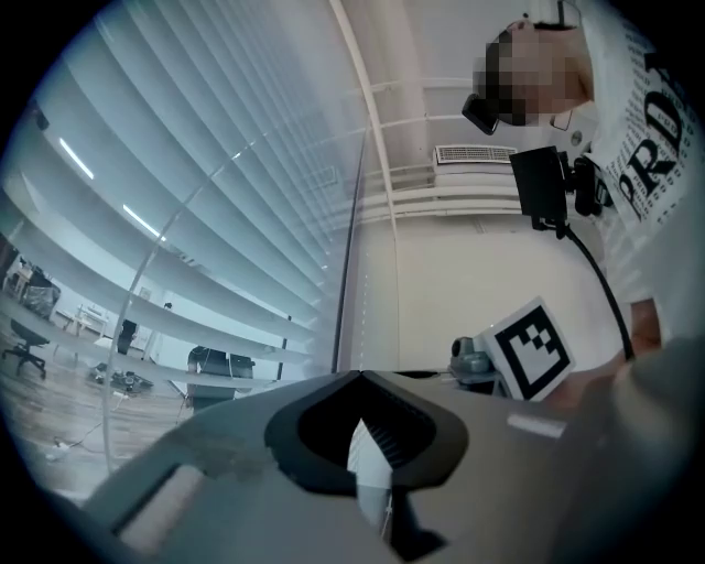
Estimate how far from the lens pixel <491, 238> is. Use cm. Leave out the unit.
153.2
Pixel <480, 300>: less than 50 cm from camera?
No
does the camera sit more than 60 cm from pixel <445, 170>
Yes
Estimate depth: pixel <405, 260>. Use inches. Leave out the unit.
66.2
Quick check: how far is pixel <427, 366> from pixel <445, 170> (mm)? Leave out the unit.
1816
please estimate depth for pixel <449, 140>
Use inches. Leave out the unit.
50.4
